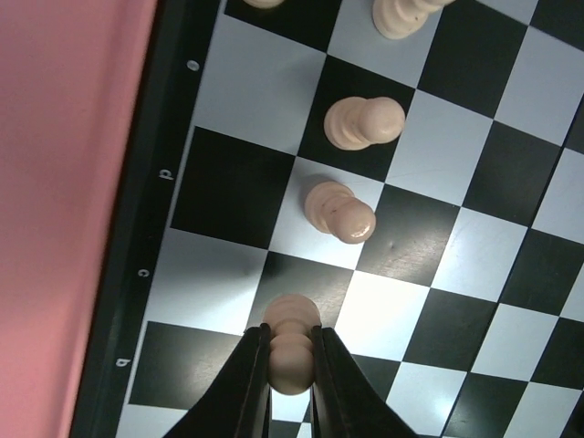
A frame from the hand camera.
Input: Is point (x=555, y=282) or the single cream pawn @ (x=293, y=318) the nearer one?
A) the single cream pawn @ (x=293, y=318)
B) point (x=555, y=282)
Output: A) the single cream pawn @ (x=293, y=318)
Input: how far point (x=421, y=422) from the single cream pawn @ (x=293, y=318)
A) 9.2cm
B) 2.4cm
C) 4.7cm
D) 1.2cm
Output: A) 9.2cm
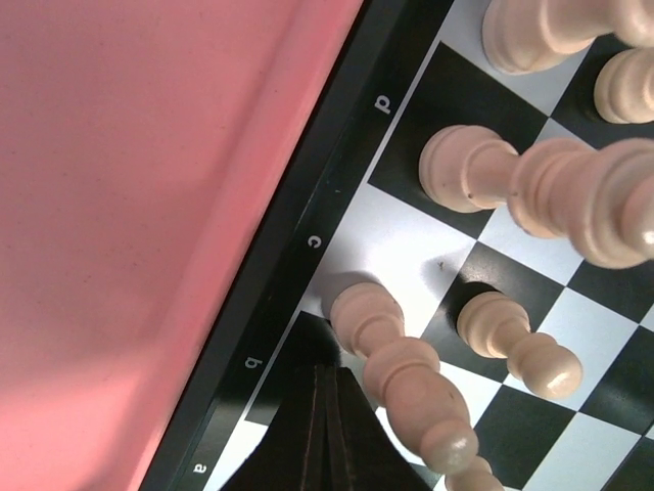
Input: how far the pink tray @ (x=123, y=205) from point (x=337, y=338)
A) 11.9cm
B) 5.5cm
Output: B) 5.5cm
